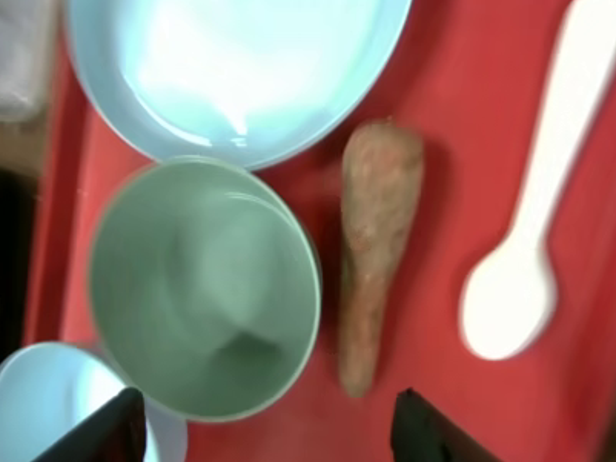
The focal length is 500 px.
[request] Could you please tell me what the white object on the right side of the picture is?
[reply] A white spoon
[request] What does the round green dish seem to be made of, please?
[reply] Smooth plastic, it seems
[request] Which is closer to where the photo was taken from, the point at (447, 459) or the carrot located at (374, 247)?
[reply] The point at (447, 459)
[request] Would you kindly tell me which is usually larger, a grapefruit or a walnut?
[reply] A grapefruit is usually larger than a walnut.
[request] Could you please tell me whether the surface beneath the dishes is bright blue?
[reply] No, the surface beneath the dishes is red.
